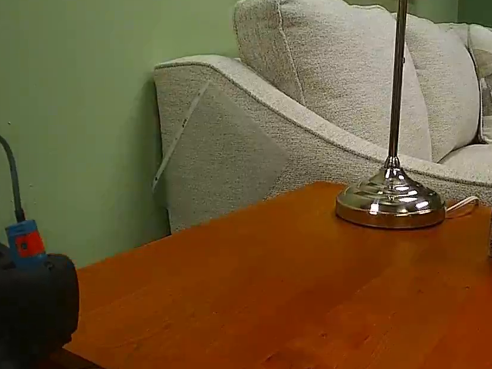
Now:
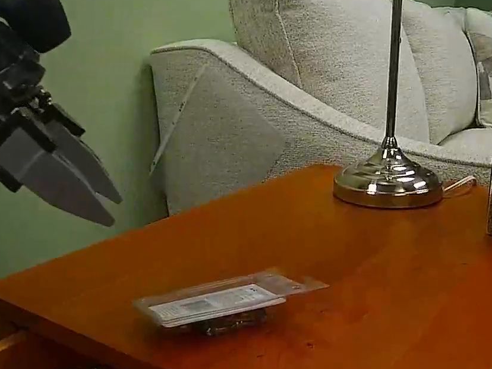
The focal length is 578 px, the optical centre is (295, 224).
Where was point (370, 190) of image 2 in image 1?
[372, 210]
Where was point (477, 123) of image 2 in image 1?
[479, 139]
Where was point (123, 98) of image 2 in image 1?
[126, 113]
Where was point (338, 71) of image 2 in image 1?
[342, 88]
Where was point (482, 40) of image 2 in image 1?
[485, 56]
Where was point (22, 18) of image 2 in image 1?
moved
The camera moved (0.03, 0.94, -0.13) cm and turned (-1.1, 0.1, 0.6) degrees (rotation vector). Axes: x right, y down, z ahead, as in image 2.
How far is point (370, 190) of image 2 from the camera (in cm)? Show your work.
Match in image 1: (372, 210)
Lens distortion: small
Corrected for the turn = (372, 210) rotated by (1.1, -0.1, -0.6) degrees = (371, 198)
Parallax in y = 198 - 190 = 8 px, too small to triangulate
Depth by eye ≈ 74.4 cm
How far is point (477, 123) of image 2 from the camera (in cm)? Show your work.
Match in image 1: (479, 139)
Lens distortion: small
Corrected for the turn = (479, 139) rotated by (1.1, -0.1, -0.6) degrees = (477, 126)
Parallax in y = 126 - 123 = 3 px, too small to triangulate
Depth by eye ≈ 211.3 cm
